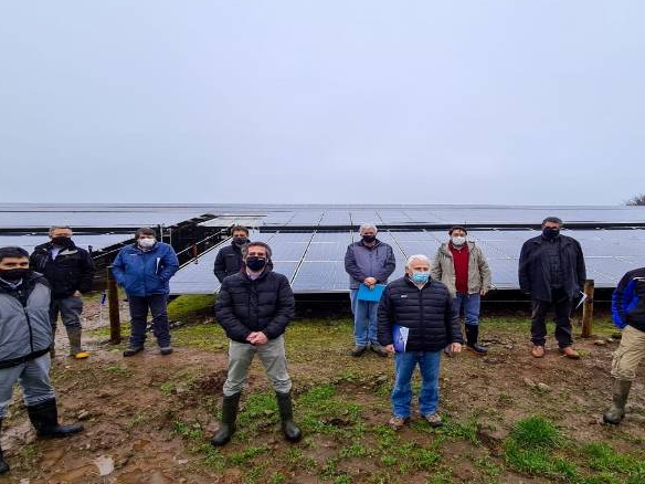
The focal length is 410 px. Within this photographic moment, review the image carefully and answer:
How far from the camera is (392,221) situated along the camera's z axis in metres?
19.7

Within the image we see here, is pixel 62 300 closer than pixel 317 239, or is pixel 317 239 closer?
pixel 62 300

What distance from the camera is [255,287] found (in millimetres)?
4615

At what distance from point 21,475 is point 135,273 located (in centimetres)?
328

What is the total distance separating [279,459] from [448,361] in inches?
137

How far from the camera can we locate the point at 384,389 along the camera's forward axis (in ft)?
19.1

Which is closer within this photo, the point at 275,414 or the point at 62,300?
the point at 275,414

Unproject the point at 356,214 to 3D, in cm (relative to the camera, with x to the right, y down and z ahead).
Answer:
(213, -162, 2415)

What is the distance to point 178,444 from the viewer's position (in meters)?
4.70

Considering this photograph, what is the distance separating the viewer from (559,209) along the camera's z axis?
31605mm

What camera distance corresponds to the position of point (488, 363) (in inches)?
262

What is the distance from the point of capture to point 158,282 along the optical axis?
7.14 m

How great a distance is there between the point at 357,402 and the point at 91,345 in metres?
5.83

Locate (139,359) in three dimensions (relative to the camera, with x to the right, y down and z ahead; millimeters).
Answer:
(-3033, 1979, 7246)

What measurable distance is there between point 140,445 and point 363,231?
4.19 m

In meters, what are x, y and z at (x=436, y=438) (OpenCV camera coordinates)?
(1.31, 2.21, 4.54)

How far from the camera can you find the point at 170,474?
4196 mm

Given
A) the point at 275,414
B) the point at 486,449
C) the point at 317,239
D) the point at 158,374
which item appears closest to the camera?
the point at 486,449

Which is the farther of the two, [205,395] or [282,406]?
[205,395]

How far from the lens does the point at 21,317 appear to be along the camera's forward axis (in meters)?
4.34

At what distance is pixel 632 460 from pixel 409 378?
7.87 feet

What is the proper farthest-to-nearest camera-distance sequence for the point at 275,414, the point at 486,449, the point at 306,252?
the point at 306,252 > the point at 275,414 > the point at 486,449

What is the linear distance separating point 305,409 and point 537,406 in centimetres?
306
